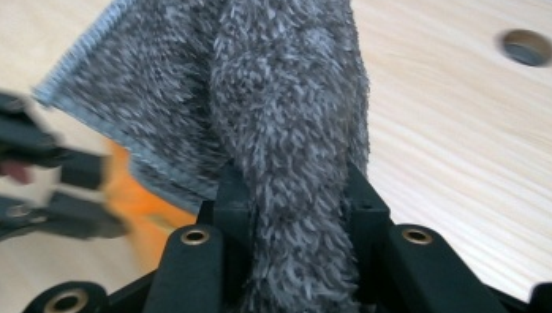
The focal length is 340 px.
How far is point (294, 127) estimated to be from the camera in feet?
0.268

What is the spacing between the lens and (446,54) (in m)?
0.321

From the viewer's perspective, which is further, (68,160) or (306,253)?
(68,160)

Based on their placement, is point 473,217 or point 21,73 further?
point 21,73

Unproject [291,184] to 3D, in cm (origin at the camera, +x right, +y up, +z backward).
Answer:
(0.3, -0.6, -7.7)

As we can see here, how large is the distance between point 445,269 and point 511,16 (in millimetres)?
381

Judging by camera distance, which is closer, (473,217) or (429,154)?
(473,217)

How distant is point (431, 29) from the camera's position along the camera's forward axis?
1.110 ft

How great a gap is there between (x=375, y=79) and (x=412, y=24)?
0.280 feet

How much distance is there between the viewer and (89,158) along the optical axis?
16.0 centimetres

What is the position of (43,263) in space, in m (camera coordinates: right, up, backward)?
(-0.155, -0.071, -0.217)

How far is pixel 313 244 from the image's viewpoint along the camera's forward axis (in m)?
0.074

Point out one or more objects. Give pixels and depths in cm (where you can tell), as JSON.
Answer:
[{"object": "grey cloth", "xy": [294, 119], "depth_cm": 8.2}, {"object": "orange plush", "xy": [136, 207]}]

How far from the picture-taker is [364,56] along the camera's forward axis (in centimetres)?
31.9

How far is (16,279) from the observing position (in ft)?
0.693

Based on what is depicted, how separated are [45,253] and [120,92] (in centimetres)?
17.0

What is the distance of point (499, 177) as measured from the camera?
0.258 meters

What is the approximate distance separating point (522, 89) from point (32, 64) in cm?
43.8
